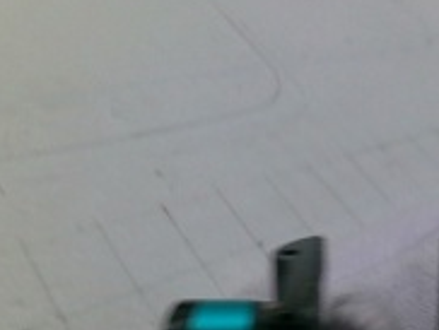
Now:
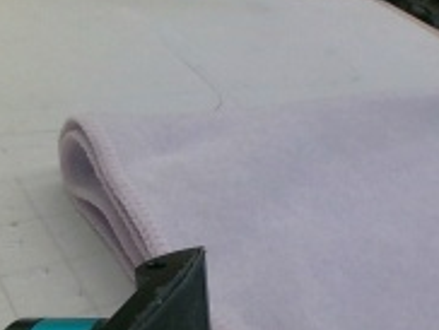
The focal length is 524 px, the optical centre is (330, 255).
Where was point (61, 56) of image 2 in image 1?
[65, 12]
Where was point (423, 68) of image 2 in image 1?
out of view
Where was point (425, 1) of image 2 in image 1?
out of view
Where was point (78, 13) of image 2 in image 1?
out of view
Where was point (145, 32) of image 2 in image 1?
out of view
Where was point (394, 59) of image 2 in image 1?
out of view
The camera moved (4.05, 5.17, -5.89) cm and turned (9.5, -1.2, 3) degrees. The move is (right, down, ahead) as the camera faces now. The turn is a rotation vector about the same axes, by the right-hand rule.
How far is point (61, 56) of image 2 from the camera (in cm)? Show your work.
Same point in image 1: (65, 12)
Lens distortion: small
Without the rotation = (65, 12) rotated by (-9.5, 1.2, -3) degrees = (84, 125)
Disparity in y = 125 − 56 = 69 px
Pixels from centre = 125 − 255 = -130 px
Depth = (focal length × move down − pixels from centre × move ahead) / disparity = (524 × 5.17 − (-130) × (-5.89)) / 69 = (2709.08 − 765.7) / 69 = 1943.38 / 69 = 28.2 cm
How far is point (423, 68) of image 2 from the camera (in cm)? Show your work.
Same point in image 1: out of view, so can't triangulate
Depth by eye ≈ 46.7 cm
